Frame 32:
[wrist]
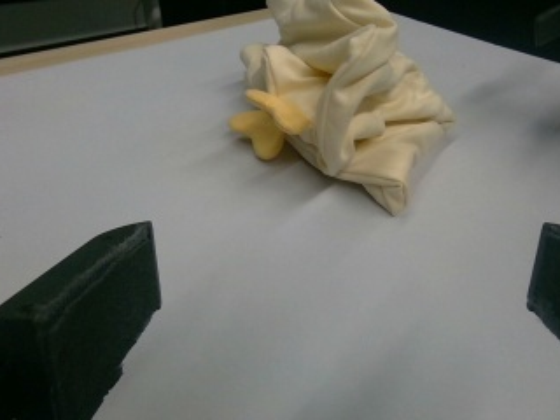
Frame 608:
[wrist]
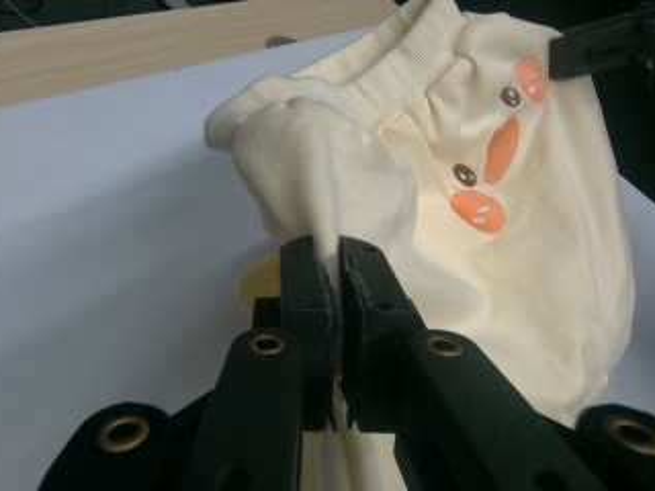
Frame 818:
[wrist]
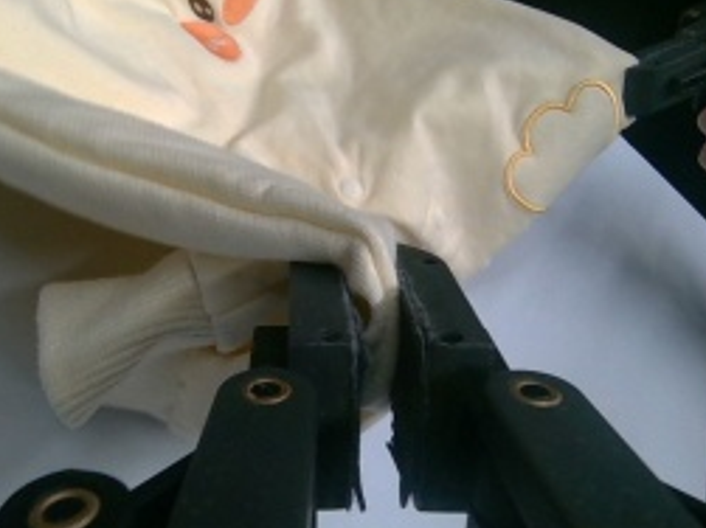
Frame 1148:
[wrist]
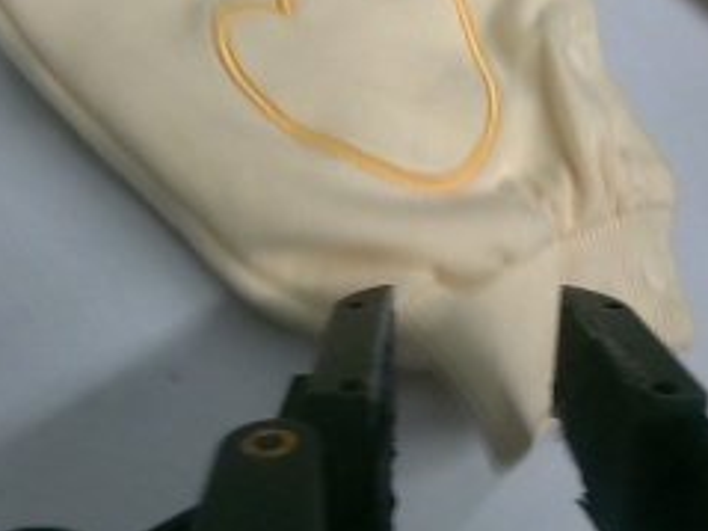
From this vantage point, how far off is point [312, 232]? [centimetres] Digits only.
10.3
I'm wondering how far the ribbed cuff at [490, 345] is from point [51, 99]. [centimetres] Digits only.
8.6
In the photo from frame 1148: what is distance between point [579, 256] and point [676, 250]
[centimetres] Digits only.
6.7
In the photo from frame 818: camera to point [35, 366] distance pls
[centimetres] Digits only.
17.2
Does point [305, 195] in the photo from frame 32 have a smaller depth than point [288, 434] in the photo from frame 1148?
no
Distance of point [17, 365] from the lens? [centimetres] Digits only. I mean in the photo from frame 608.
19.5
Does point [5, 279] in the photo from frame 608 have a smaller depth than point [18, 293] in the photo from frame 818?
no
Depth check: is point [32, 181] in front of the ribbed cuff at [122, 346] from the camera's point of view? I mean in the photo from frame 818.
yes
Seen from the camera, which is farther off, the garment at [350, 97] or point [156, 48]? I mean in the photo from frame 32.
point [156, 48]
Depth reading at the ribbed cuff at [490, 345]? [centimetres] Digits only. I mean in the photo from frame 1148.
10.8
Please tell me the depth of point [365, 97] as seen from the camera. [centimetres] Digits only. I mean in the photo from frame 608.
21.7
